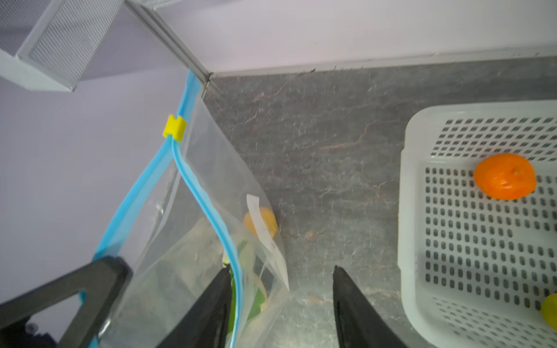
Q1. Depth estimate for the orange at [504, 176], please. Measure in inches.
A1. 10.5

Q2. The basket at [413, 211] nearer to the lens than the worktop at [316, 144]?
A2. yes

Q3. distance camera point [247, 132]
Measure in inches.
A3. 20.1

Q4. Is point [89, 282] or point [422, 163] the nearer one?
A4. point [89, 282]

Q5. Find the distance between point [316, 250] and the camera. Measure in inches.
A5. 14.3

